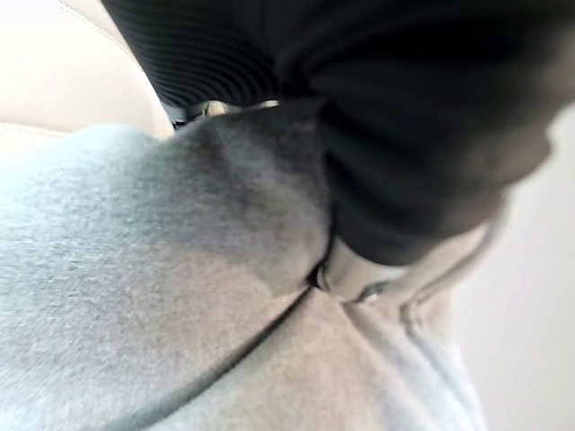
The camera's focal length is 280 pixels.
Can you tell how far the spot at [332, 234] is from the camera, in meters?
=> Maybe 0.083 m.
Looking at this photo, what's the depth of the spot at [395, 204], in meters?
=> The camera is 0.065 m from the spot at [395, 204].
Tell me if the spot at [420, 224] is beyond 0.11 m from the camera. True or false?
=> false
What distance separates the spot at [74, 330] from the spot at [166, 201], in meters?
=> They're about 0.037 m apart.
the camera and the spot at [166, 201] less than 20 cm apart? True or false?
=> true
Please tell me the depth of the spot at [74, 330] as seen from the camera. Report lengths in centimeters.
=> It's roughly 6.6 cm from the lens.
